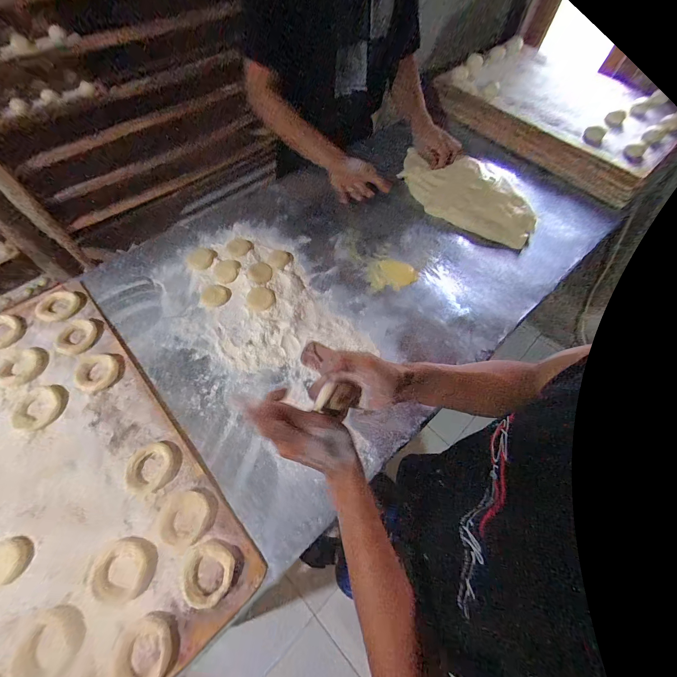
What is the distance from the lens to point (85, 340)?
0.522 metres

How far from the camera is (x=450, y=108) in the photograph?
0.801 m

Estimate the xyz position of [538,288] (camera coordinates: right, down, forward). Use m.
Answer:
(0.397, -0.099, 0.610)

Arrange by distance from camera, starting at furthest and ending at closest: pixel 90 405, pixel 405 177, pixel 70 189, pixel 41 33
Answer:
pixel 70 189
pixel 41 33
pixel 405 177
pixel 90 405

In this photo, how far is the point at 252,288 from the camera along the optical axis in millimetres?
584

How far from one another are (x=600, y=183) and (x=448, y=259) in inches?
18.73

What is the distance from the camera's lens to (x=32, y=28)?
92.2cm

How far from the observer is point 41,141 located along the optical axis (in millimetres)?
1088

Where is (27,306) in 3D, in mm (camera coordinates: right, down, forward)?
(-549, -56, 542)

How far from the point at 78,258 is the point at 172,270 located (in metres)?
1.214

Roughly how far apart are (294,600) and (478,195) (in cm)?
141.2

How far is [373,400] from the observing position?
1.200ft

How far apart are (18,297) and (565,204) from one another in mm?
2102

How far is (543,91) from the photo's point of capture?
3.516ft

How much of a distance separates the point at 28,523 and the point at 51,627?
0.129 meters

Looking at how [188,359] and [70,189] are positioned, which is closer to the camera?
[188,359]

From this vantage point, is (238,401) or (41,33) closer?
(238,401)

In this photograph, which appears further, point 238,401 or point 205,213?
point 205,213

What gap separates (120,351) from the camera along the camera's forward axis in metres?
0.524

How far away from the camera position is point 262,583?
38.2cm

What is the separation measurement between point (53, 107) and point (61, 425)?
4.007 feet

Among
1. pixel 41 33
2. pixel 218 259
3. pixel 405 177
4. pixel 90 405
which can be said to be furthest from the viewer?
pixel 41 33

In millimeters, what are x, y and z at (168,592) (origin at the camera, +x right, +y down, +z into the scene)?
(-206, 308, 373)
